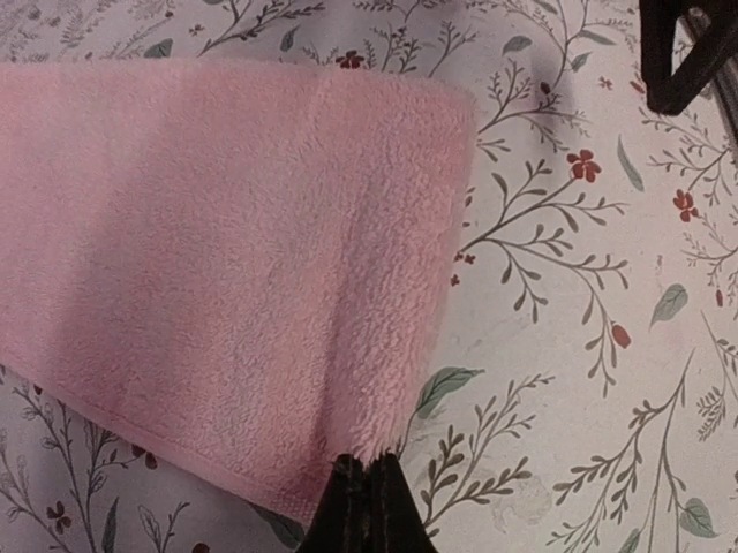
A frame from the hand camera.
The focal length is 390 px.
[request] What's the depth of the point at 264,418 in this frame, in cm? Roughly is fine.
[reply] approximately 11 cm
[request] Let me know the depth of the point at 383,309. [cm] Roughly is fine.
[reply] approximately 12 cm
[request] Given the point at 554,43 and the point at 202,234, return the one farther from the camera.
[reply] the point at 554,43
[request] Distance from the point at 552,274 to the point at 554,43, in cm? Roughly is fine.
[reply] approximately 15 cm
